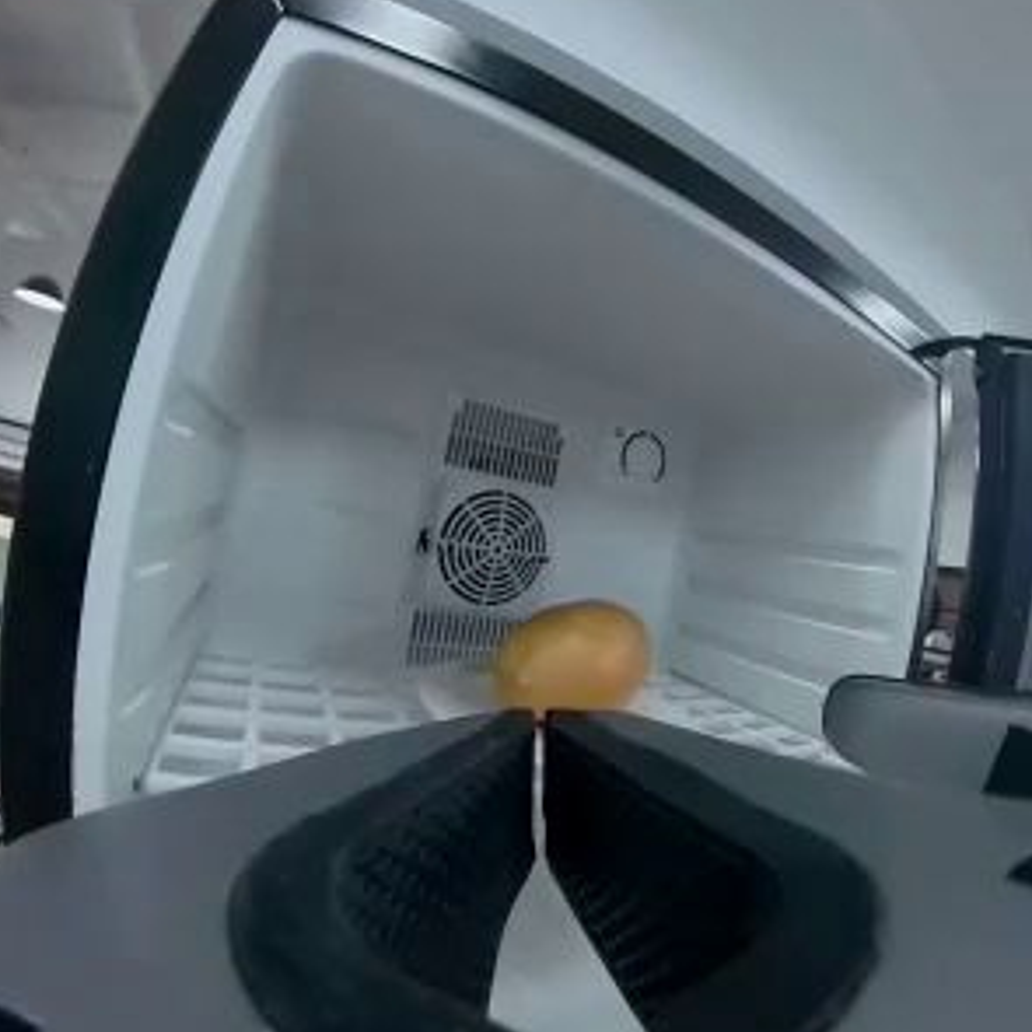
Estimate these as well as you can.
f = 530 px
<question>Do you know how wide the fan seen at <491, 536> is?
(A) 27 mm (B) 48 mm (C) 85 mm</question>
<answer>(C) 85 mm</answer>
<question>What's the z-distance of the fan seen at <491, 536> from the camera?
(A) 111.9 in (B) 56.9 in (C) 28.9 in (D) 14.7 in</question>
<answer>(D) 14.7 in</answer>
